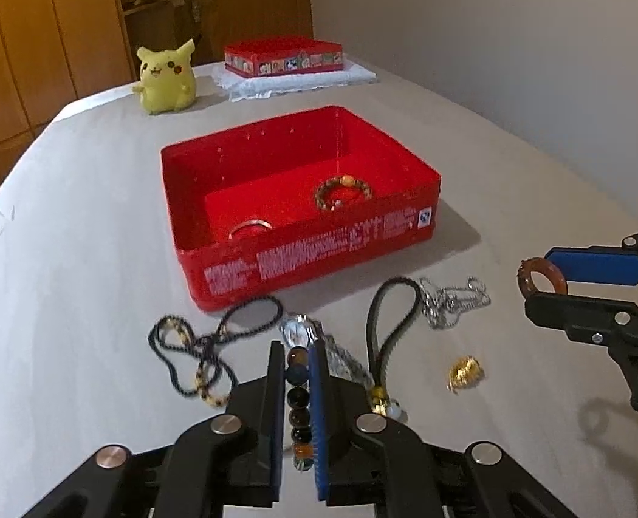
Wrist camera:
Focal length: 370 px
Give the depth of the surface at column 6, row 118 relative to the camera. 1.555 m
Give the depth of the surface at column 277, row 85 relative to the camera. 0.751 m
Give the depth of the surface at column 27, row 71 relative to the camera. 1.464 m
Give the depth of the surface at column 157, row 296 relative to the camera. 0.323 m
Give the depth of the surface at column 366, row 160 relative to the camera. 0.473 m
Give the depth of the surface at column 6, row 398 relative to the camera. 0.229 m
